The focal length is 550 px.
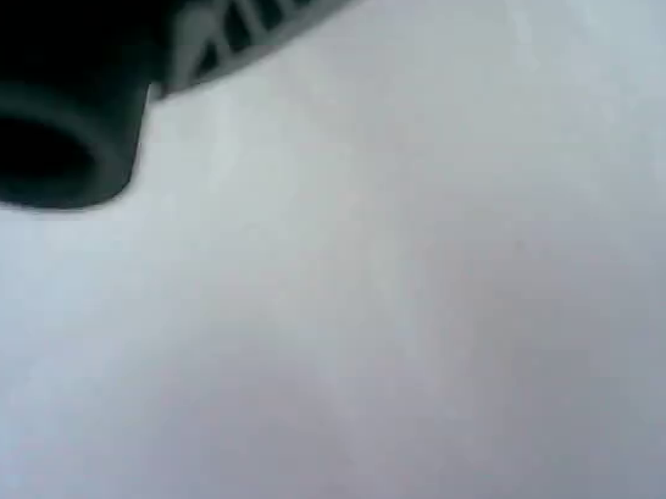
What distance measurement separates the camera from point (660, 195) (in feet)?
0.612

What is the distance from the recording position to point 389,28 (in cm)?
18.3

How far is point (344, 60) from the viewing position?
18.8 centimetres

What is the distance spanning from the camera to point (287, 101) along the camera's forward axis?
0.638 feet

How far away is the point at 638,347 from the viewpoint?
0.204 meters

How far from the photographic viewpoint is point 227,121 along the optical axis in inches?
7.86

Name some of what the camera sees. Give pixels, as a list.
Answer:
- black sleeve (38, 151)

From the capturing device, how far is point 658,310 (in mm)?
198
